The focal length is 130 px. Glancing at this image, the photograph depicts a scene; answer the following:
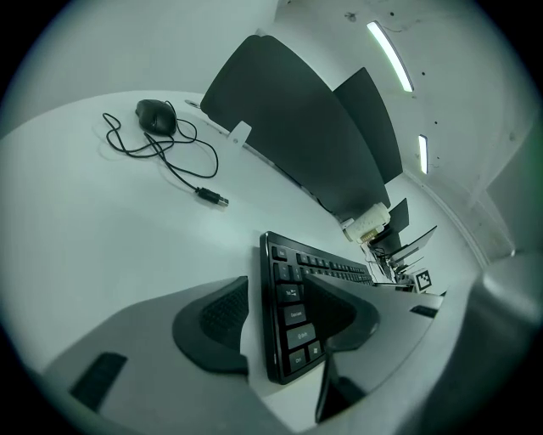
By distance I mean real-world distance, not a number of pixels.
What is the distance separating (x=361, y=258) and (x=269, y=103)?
66.5 cm

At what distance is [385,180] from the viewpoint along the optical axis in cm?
59.6

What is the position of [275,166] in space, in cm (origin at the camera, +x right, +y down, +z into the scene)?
(0.5, -15.6, 39.7)

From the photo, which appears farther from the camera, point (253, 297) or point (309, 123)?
point (309, 123)

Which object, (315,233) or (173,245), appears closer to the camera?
(173,245)

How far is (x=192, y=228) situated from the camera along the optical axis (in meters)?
0.112

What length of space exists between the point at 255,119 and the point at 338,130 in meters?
0.221

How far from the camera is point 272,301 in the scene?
9.7 centimetres

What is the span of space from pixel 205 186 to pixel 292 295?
0.529ft

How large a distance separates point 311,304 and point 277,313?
37 mm

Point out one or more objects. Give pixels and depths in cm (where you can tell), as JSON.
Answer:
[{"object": "mouse", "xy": [157, 115]}, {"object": "keyboard", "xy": [293, 307], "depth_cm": 9.9}]

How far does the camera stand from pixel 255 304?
104 mm

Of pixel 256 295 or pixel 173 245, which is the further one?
pixel 256 295

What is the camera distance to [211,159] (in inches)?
7.71

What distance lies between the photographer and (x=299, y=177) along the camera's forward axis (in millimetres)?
399

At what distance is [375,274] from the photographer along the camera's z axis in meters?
0.543

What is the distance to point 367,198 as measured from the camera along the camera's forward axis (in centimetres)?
47.3

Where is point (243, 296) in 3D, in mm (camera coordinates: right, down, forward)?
(-21, 59, 82)
